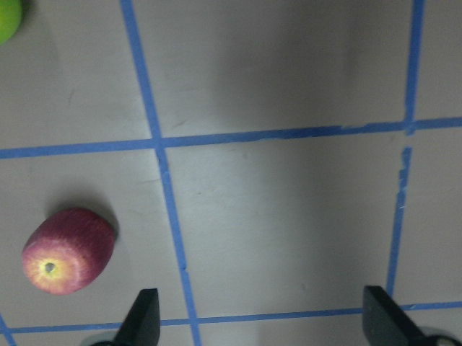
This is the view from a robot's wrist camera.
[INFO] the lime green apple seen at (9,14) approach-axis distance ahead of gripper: 4.2 in
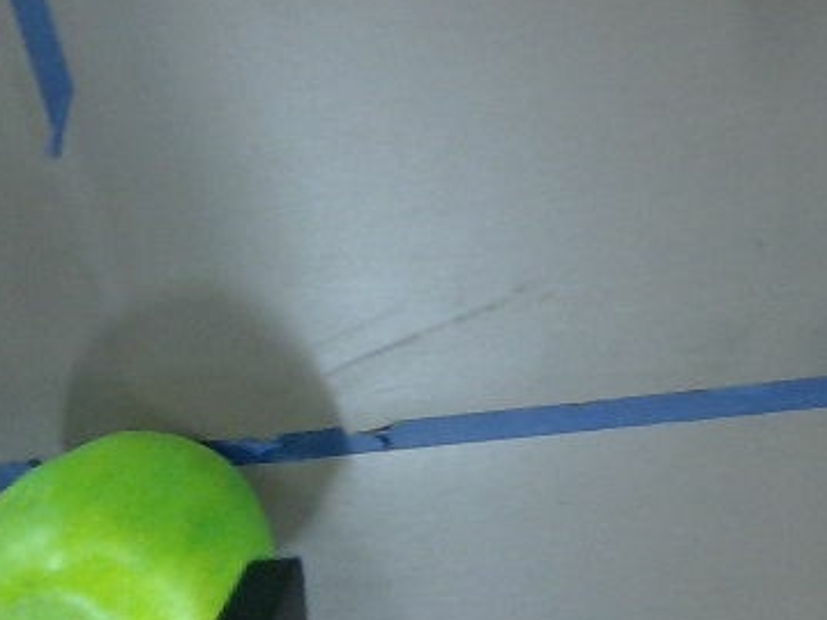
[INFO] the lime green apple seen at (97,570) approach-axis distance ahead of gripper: 4.1 in
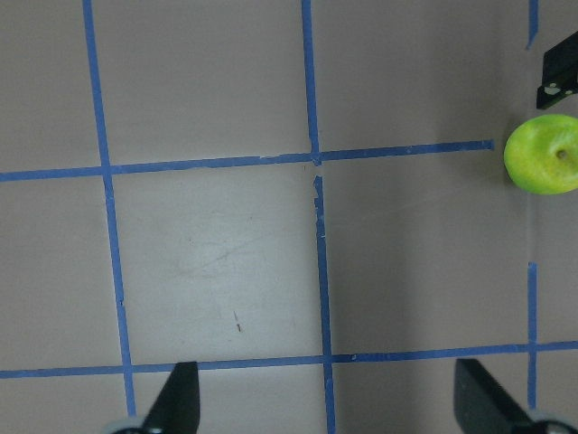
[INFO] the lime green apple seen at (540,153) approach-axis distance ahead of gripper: 9.9 in
